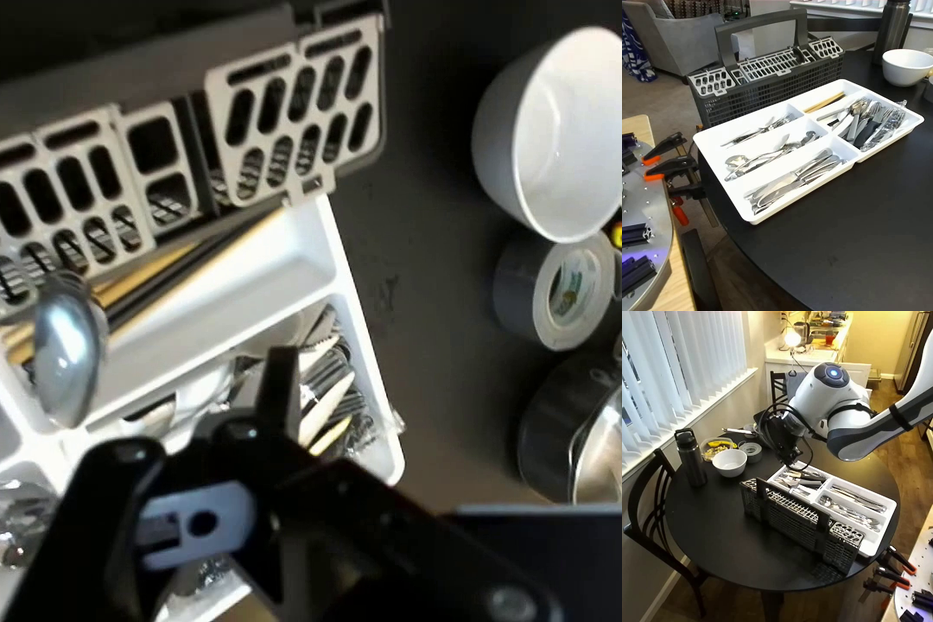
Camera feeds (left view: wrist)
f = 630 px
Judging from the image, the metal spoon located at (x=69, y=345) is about 5.9 centimeters long.
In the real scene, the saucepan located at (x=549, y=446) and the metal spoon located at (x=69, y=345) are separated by 55.6 centimeters, point to point.
